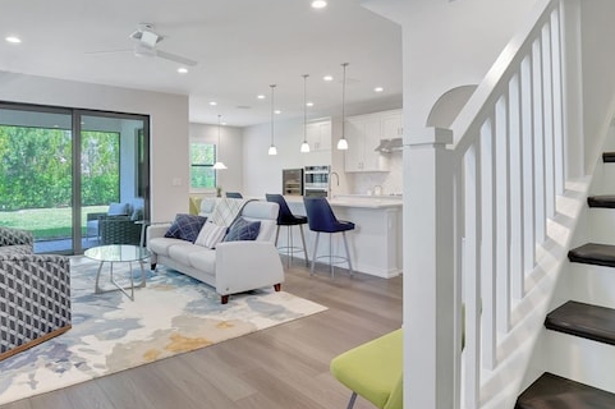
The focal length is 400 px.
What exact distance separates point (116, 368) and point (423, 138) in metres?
2.47

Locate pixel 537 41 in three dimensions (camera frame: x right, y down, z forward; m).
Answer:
(0.85, -0.61, 1.55)

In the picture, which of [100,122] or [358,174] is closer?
[100,122]

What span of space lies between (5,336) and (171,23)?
9.67 ft

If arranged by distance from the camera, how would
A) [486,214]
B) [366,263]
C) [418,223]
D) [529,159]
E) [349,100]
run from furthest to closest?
[349,100]
[366,263]
[529,159]
[486,214]
[418,223]

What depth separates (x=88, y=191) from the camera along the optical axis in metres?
5.94

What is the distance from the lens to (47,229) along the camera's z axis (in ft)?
18.4

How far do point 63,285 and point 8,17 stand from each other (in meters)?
2.53

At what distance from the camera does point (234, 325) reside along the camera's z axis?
3.32 meters

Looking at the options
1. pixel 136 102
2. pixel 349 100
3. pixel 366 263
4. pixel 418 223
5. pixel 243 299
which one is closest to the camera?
pixel 418 223

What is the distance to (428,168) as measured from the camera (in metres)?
1.00

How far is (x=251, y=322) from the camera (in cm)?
339

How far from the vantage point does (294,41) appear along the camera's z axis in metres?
4.25

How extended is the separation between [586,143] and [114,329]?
3.30 metres

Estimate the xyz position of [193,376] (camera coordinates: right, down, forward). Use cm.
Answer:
(-71, 106, 247)

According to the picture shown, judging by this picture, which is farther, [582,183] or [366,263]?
[366,263]

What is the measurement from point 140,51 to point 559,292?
367 centimetres

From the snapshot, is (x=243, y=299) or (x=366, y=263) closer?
(x=243, y=299)

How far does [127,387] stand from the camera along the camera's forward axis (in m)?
2.31

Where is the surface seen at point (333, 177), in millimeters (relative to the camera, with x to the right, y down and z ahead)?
(501, -584, 8362)

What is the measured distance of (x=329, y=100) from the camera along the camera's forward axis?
299 inches

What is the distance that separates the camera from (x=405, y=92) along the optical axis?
3.15 m

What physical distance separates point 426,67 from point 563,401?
236 centimetres
